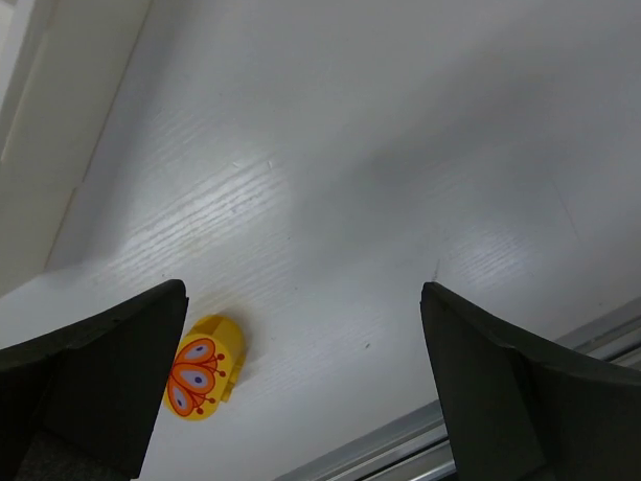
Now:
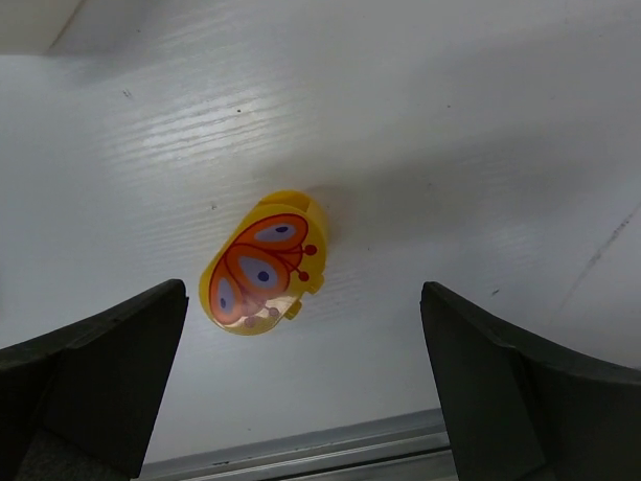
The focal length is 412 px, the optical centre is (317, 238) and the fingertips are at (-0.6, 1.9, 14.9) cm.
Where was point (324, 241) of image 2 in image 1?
[228, 348]
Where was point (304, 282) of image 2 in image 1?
[224, 377]
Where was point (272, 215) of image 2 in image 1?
[191, 342]
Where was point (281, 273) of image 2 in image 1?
[208, 375]
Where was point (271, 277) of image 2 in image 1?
[203, 379]
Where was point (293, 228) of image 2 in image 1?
[206, 346]
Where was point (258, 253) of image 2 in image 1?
[190, 366]
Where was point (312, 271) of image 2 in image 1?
[226, 369]
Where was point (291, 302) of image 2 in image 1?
[221, 392]
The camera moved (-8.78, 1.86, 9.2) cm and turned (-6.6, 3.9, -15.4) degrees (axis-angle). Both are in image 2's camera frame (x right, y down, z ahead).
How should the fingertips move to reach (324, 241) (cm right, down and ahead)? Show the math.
In image 1: (228, 348)
Lens distortion: small
With the camera's turn undone = (228, 348) rotated by (6.6, -3.9, 15.4) degrees = (181, 270)
Shift in x = 181 - 324 = -143 px
Pixels from centre = 181 - 317 = -136 px
Depth = (focal length * move right - pixels from centre * move ahead) / shift = (412 * (-8.78) - (-136) * 9.2) / (-143) = (-3617.36 - (-1251.2)) / (-143) = -2366.16 / (-143) = 16.5 cm
Right of the camera = (x - centre x) * depth / focal length = (324 - 317) * 16.5 / 412 = 0.3 cm
Down from the camera = (y - centre y) * depth / focal length = (241 - 238) * 16.5 / 412 = 0.1 cm
Offset = (right, down, depth) - fingertips = (0.3, 0.1, 16.5) - (-0.6, 1.9, 14.9) = (0.9, -1.8, 1.6) cm
Is that point where the fingertips would close? no
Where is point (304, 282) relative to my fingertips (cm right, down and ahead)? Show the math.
In image 1: (224, 377)
Lens distortion: small
With the camera's turn undone = (224, 377) rotated by (6.6, -3.9, 15.4) degrees = (170, 296)
Shift in x = 170 - 304 = -134 px
Pixels from centre = 170 - 317 = -147 px
Depth = (focal length * move right - pixels from centre * move ahead) / shift = (412 * (-8.78) - (-147) * 9.2) / (-134) = (-3617.36 - (-1352.4)) / (-134) = -2264.96 / (-134) = 16.9 cm
Right of the camera = (x - centre x) * depth / focal length = (304 - 317) * 16.9 / 412 = -0.5 cm
Down from the camera = (y - centre y) * depth / focal length = (282 - 238) * 16.9 / 412 = 1.8 cm
Offset = (right, down, depth) - fingertips = (-0.5, 1.8, 16.9) - (-0.6, 1.9, 14.9) = (0.1, -0.1, 2.0) cm
Is that point where the fingertips would close? maybe
